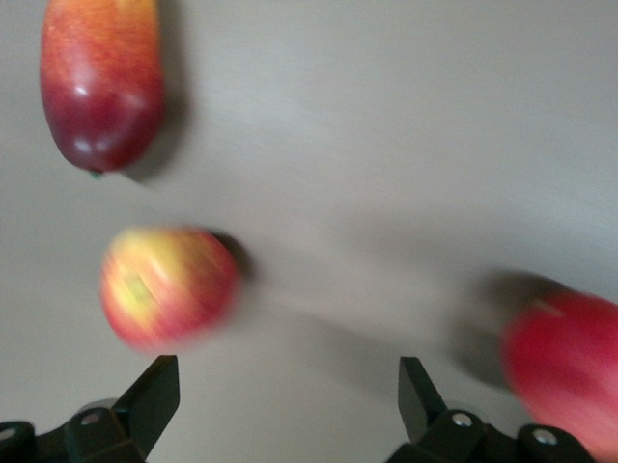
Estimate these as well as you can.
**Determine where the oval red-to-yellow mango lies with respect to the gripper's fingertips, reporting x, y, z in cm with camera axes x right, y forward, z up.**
(-9.6, 2.4, 14.1)

